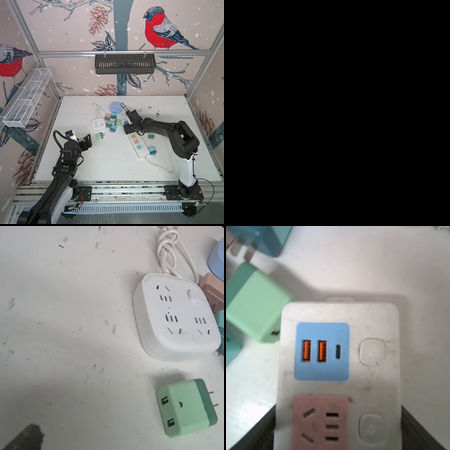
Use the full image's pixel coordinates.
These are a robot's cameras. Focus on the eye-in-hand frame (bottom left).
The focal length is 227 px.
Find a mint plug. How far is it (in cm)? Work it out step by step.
Location: (184, 408)
Opposite edges: (160, 414), (210, 399)
Span in pixels = √((210 − 160)² + (414 − 399)²) = 52 px
Actual span ≈ 4.9 cm
Depth = focal length × actual span / span in pixels = 227 × 4.9 / 52 = 21.4 cm
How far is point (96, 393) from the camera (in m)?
0.199
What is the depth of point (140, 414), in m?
0.207
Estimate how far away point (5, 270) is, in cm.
22.1
